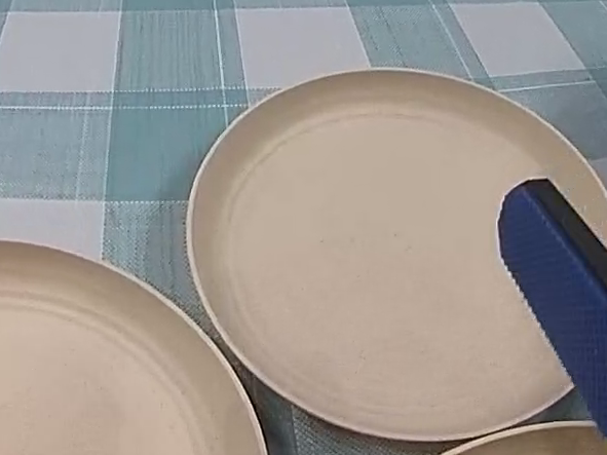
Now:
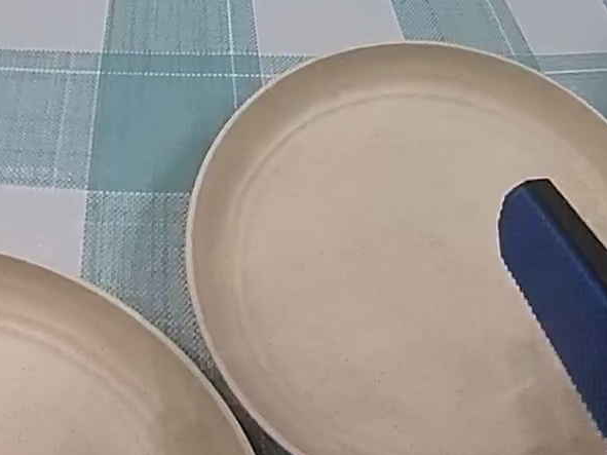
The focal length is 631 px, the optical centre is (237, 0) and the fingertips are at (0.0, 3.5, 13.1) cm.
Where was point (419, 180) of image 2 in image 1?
[387, 183]
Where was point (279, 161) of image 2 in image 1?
[264, 172]
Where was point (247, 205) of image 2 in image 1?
[237, 208]
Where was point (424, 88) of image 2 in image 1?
[389, 108]
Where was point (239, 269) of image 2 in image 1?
[232, 259]
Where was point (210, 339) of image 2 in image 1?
[212, 314]
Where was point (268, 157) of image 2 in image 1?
[254, 169]
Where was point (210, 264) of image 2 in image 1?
[208, 257]
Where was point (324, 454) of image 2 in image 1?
[311, 398]
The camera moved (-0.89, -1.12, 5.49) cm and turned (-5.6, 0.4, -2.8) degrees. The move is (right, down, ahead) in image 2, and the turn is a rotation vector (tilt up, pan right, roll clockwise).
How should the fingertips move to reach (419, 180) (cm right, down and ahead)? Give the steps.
Match in image 1: (387, 183)
Lens distortion: significant, but it mostly cancels in the depth
With the camera's turn undone = (387, 183) rotated by (5.6, -0.4, 2.8) degrees = (371, 124)
Shift in y = 124 - 180 = -56 px
Pixels from centre = 124 - 0 = 124 px
Depth = (focal length * move down - pixels from centre * move ahead) / shift = (631 * (-1.12) - 124 * 5.49) / (-56) = (-706.72 - 680.76) / (-56) = -1387.48 / (-56) = 24.8 cm
Right of the camera ~ 7.6 cm
Down from the camera ~ 7.5 cm
From the fingertips = (right, down, depth) - fingertips = (7.6, 7.5, 24.8) - (0.0, 3.5, 13.1) = (7.6, 4.0, 11.7) cm
Between the fingers? no
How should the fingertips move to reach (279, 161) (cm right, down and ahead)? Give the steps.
Match in image 1: (264, 172)
Lens distortion: small
With the camera's turn undone = (264, 172) rotated by (5.6, -0.4, 2.8) degrees = (252, 108)
Shift in y = 108 - 161 = -53 px
Pixels from centre = 108 - 0 = 108 px
Depth = (focal length * move down - pixels from centre * move ahead) / shift = (631 * (-1.12) - 108 * 5.49) / (-53) = (-706.72 - 592.92) / (-53) = -1299.64 / (-53) = 24.5 cm
Right of the camera ~ 1.7 cm
Down from the camera ~ 6.4 cm
From the fingertips = (right, down, depth) - fingertips = (1.7, 6.4, 24.5) - (0.0, 3.5, 13.1) = (1.7, 2.9, 11.4) cm
Between the fingers? no
